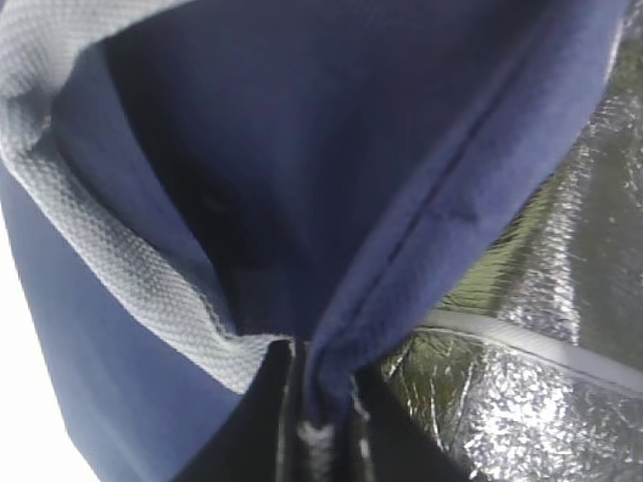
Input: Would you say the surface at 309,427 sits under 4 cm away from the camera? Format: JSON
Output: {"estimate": false}
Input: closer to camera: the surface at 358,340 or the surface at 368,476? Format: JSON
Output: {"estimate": "surface at 368,476"}
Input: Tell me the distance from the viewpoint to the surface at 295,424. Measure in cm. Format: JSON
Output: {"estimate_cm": 8.9}
